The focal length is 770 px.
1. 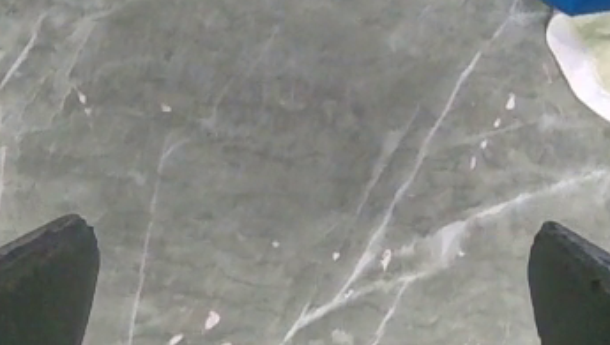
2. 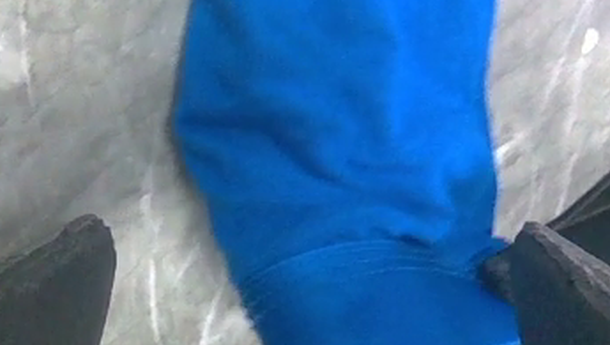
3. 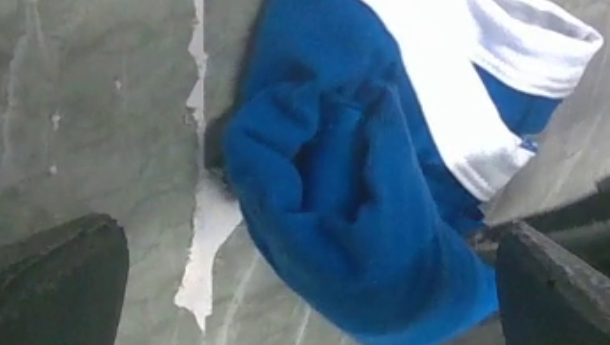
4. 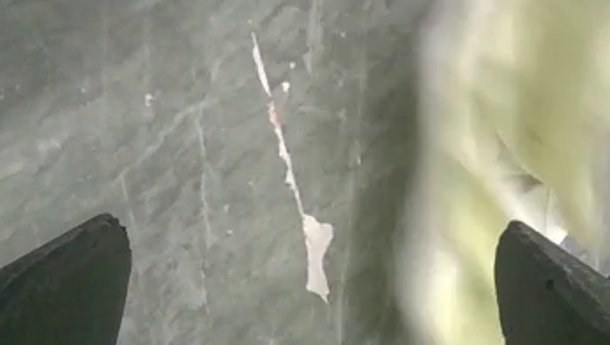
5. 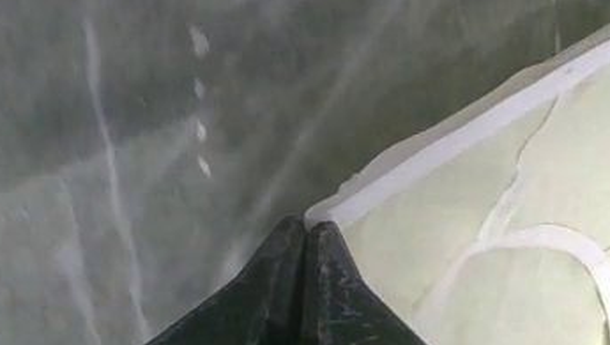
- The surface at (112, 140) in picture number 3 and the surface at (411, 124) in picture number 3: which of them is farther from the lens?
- The surface at (411, 124) in picture number 3
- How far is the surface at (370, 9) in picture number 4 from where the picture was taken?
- 12.7 inches
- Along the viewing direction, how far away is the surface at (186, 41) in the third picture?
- 6.0 inches
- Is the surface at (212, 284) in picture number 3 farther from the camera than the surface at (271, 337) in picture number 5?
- Yes
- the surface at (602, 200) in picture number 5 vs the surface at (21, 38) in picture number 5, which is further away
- The surface at (602, 200) in picture number 5
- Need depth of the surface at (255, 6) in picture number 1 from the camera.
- 10.5 inches
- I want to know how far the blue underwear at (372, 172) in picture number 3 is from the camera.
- 6.3 inches
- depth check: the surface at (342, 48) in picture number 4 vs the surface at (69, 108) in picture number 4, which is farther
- The surface at (342, 48) in picture number 4
